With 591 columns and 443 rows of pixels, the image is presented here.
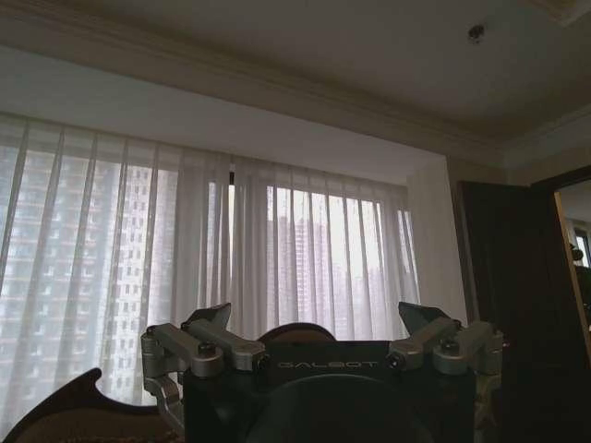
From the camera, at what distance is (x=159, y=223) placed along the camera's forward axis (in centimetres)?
247.4

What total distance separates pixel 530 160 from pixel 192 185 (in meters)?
2.553

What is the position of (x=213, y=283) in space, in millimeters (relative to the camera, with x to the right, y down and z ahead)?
(-589, 410, 2559)

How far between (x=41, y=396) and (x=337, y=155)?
2327 mm

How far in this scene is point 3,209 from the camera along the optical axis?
82.30 inches

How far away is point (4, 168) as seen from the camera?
2.140m

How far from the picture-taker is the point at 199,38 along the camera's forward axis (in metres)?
1.799

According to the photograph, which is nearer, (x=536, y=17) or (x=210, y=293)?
(x=536, y=17)

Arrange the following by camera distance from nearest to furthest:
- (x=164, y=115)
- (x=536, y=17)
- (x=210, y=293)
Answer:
(x=536, y=17), (x=164, y=115), (x=210, y=293)

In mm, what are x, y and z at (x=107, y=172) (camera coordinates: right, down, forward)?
(-1258, -353, 2397)

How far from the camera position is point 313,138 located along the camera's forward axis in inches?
94.08

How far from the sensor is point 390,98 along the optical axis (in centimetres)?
233.7

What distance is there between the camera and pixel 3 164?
84.28 inches

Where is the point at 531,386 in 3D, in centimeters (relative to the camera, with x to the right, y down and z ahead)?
(143.8, 99.0, 222.1)

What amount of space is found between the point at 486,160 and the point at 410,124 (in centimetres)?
80.2

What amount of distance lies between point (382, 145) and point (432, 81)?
0.490 m

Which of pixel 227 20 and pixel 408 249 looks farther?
pixel 408 249

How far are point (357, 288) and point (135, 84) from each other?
7.341ft

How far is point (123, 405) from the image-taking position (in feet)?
5.386

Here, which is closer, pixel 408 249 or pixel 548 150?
pixel 548 150

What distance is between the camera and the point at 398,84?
218.4 centimetres

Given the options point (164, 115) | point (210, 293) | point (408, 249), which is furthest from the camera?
point (408, 249)

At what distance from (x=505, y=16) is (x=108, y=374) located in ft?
9.166
